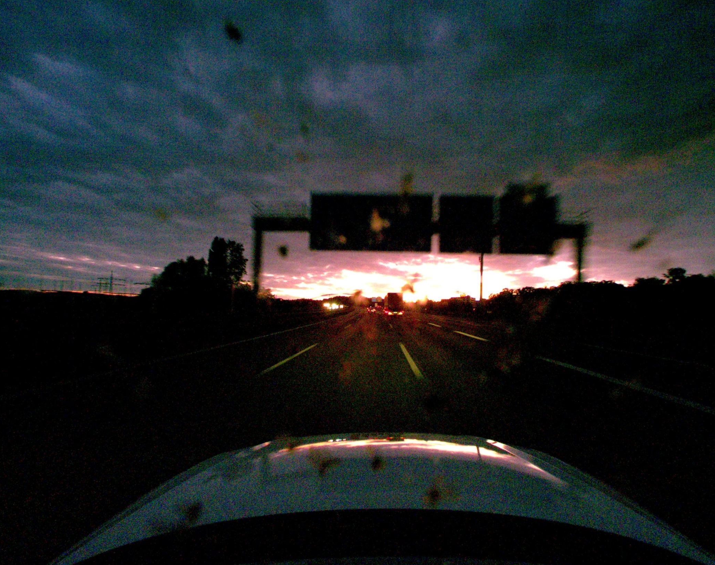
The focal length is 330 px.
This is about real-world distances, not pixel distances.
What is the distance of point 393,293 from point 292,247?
31.3 meters

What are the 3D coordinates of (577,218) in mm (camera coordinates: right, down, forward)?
(15860, -4558, 23786)

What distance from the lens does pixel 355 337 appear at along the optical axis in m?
17.6

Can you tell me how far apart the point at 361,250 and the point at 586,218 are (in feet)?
53.6

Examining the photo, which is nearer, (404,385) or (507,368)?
(404,385)

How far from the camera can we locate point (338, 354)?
36.0 feet

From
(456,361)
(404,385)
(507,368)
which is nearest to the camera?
(404,385)

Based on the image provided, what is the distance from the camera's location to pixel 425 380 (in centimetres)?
683

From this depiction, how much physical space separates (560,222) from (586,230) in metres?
2.05

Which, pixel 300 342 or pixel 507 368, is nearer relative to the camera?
pixel 507 368

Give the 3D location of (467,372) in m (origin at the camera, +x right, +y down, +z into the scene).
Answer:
(2.52, 2.04, 7.46)

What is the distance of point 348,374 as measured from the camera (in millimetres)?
7639

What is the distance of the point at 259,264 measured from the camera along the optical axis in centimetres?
2625

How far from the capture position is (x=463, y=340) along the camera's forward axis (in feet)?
49.0

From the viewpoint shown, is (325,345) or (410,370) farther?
(325,345)

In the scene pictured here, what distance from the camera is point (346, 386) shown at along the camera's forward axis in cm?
651

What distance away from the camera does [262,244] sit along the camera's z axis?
26.7 metres

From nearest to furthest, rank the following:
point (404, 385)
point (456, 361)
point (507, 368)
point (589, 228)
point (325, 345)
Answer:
point (404, 385) < point (507, 368) < point (456, 361) < point (325, 345) < point (589, 228)

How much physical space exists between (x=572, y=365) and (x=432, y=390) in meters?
4.55

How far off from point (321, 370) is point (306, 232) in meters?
18.1

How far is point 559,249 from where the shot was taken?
22979 millimetres

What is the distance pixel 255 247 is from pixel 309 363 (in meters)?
18.5

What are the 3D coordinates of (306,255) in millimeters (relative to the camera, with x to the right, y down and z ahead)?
(-3714, -1911, 25102)
